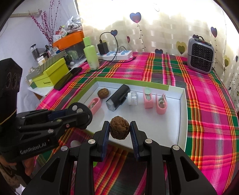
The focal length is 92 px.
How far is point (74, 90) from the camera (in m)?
0.306
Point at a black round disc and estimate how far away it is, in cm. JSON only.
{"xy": [80, 114], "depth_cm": 12.6}
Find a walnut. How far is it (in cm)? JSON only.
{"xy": [103, 93], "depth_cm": 22.3}
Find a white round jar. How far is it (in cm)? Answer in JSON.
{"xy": [132, 98], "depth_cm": 18.8}
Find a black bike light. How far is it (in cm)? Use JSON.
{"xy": [119, 96], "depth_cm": 19.8}
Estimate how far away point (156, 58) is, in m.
0.374
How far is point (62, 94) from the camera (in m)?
0.308
